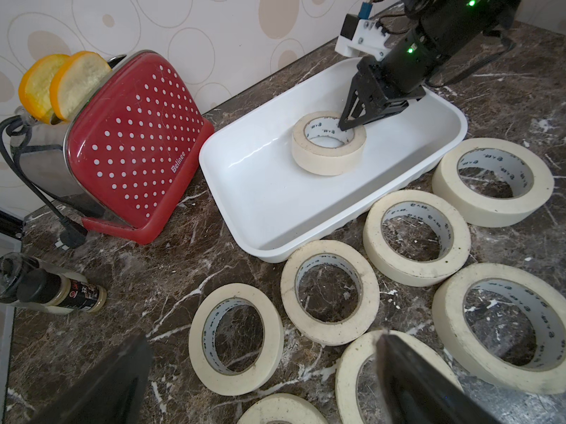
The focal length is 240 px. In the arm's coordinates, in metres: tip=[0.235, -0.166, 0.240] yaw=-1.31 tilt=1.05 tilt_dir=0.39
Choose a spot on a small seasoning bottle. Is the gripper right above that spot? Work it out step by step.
Small seasoning bottle: pixel (49, 289)
Where the gripper would land: (304, 363)
Gap right in the picture ≈ -0.319 m
Gap up in the picture ≈ 0.078 m
Picture right, in the arm's axes = (cos(yaw), sin(yaw)) = (cos(-1.31), sin(-1.31)) = (0.258, -0.966)
Picture up, in the arm's axes = (-sin(yaw), cos(yaw)) = (0.966, 0.258)
Move = gap right × picture right + gap up × picture up = -0.319 × (0.258, -0.966) + 0.078 × (0.966, 0.258) = (-0.007, 0.328) m
Goal = tip + move = (0.235, -0.166) + (-0.007, 0.328) = (0.228, 0.162) m
Distance to move = √((-0.007)² + 0.328²) = 0.328 m
Lined up (within 0.02 m)? 0.328 ≥ 0.02, so no
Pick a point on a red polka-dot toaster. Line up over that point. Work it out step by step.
Red polka-dot toaster: pixel (136, 134)
Where the gripper would land: (304, 363)
Gap right in the picture ≈ -0.208 m
Gap up in the picture ≈ 0.265 m
Picture right, in the arm's axes = (cos(yaw), sin(yaw)) = (cos(-1.31), sin(-1.31)) = (0.258, -0.966)
Picture up, in the arm's axes = (-sin(yaw), cos(yaw)) = (0.966, 0.258)
Move = gap right × picture right + gap up × picture up = -0.208 × (0.258, -0.966) + 0.265 × (0.966, 0.258) = (0.202, 0.269) m
Goal = tip + move = (0.235, -0.166) + (0.202, 0.269) = (0.437, 0.103) m
Distance to move = √(0.202² + 0.269²) = 0.336 m
Lined up already (within 0.02 m)? 0.336 ≥ 0.02, so no
